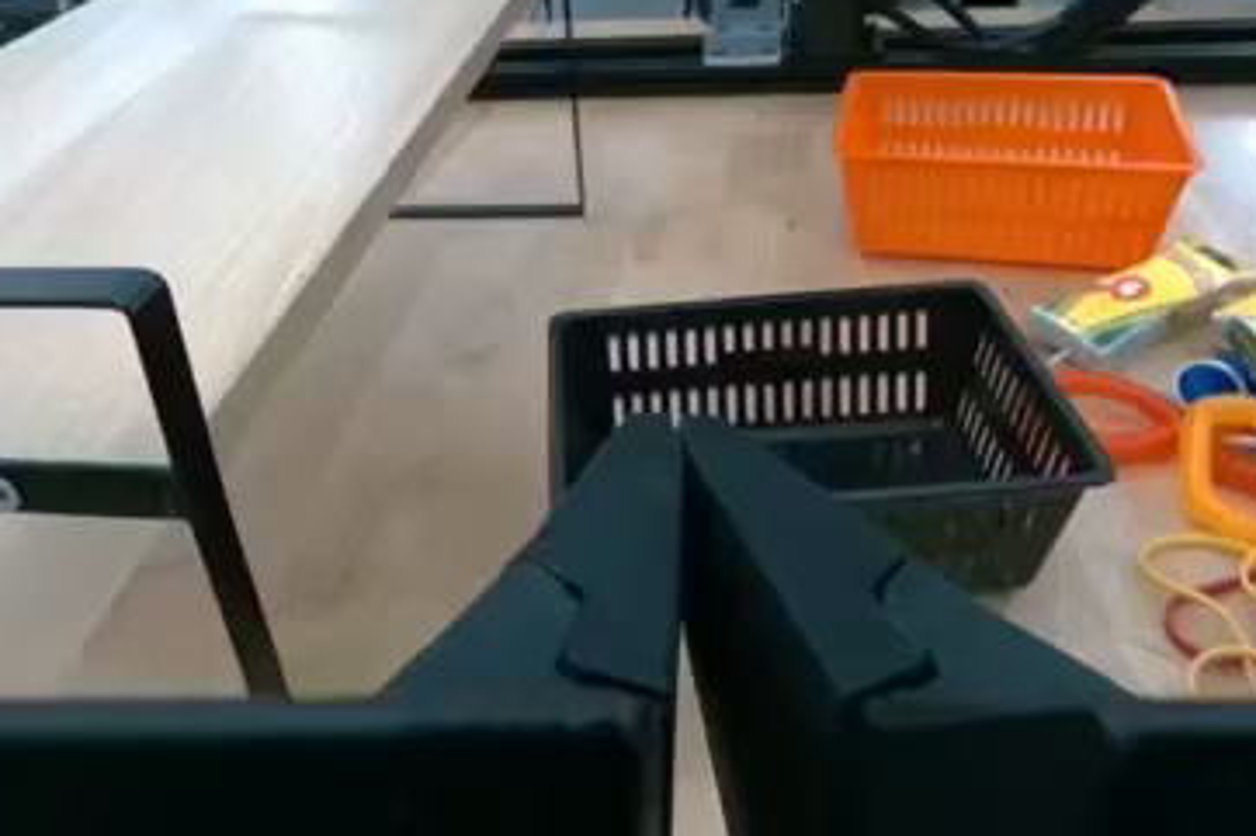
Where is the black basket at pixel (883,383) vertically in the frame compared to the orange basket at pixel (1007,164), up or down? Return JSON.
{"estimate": "down"}
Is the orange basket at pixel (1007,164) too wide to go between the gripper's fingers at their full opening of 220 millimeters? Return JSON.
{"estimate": false}
